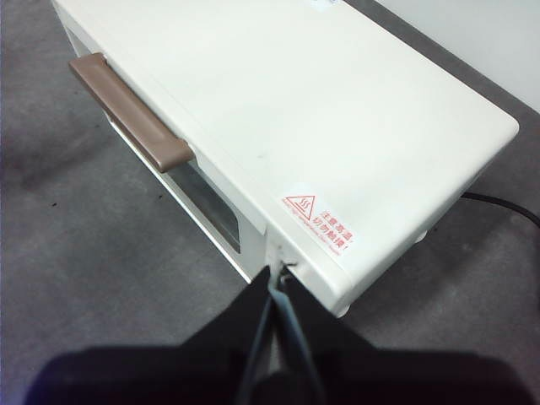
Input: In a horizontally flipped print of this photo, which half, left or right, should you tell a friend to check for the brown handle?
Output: right
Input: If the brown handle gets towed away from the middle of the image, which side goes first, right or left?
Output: left
